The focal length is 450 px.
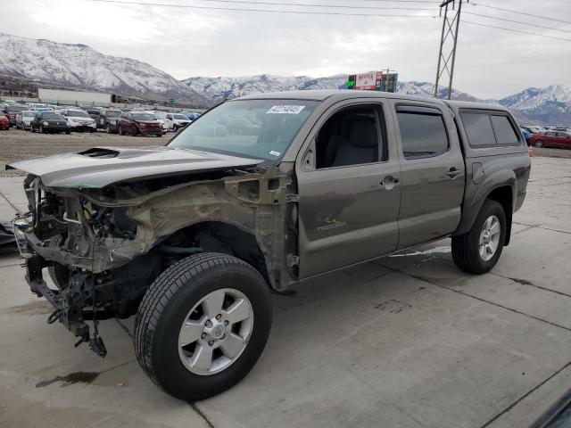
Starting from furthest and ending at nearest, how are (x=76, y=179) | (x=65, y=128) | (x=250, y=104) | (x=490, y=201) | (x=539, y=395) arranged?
(x=65, y=128)
(x=490, y=201)
(x=250, y=104)
(x=539, y=395)
(x=76, y=179)

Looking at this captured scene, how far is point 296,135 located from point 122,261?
4.73ft

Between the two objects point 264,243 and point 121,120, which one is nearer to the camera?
point 264,243

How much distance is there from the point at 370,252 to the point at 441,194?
102 centimetres

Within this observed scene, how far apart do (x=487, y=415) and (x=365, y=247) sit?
1403 mm

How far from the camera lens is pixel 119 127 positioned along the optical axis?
29031 millimetres

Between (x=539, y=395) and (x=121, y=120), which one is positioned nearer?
(x=539, y=395)

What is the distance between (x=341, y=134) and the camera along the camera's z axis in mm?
3789

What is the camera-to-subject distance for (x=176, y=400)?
8.88 feet

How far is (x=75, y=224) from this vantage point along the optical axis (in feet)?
9.19

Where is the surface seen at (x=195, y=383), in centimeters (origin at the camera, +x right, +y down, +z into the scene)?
(-52, 99, 262)

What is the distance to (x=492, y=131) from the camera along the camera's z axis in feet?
16.2

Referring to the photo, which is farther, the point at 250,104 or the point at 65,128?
the point at 65,128

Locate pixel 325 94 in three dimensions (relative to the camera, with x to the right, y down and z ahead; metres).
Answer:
(0.31, -0.94, 3.53)

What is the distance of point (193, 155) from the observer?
3244 mm

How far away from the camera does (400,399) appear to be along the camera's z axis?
9.12 ft

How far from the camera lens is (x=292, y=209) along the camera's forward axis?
305cm

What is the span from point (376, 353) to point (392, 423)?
2.50 ft

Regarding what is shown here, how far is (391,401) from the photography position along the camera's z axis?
2752 mm

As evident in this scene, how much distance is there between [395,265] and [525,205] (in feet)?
18.4

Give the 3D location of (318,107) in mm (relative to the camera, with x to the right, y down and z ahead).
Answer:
(246, -784, 3318)

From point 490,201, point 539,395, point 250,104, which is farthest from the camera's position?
point 490,201

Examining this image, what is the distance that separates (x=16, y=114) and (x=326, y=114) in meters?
34.4
